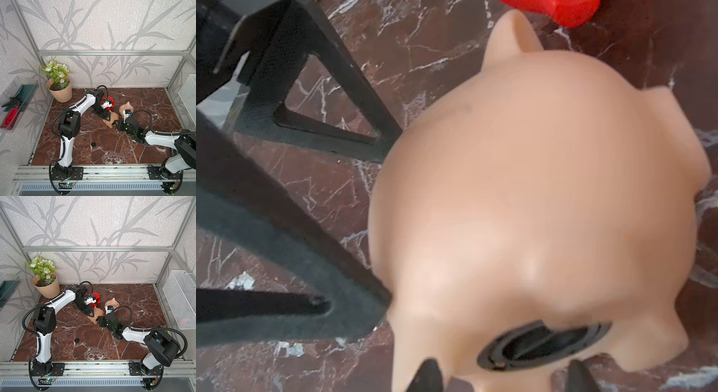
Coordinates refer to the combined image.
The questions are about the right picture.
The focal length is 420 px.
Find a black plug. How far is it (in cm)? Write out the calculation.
Pixel: (545, 341)
Edge pixels: (478, 362), (607, 323)
Apparent size = √((607 − 478)² + (362 − 323)²) = 135 px
Physical size ≈ 3.9 cm
Depth = focal length × physical size ÷ apparent size = 420 × 3.9 ÷ 135 = 12.1 cm
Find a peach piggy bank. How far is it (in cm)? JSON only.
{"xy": [536, 182], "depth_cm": 11.1}
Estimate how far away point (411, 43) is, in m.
0.35
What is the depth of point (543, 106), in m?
0.12
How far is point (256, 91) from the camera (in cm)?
19.1
